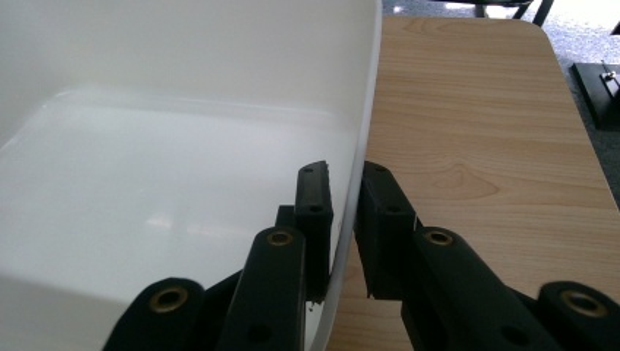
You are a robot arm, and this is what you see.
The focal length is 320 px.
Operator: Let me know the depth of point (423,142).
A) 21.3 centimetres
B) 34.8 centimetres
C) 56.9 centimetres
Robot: A) 21.3 centimetres
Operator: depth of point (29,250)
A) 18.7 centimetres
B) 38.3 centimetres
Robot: A) 18.7 centimetres
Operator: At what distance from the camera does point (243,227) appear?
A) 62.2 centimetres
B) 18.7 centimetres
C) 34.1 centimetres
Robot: B) 18.7 centimetres
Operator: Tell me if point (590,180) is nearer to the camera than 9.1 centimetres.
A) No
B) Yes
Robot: A) No
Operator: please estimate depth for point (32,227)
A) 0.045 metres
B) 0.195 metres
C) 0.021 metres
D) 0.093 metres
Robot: B) 0.195 metres
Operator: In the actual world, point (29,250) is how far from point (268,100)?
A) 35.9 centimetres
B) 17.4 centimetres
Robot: B) 17.4 centimetres
